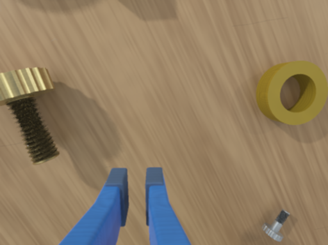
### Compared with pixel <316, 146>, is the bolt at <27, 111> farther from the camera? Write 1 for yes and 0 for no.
0

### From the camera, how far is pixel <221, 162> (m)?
0.207 m

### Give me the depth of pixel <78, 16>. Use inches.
6.8 in

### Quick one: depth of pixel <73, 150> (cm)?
19.0 cm

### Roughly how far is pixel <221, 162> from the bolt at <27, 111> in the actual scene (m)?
0.164 m

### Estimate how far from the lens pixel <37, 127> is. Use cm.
15.6 cm

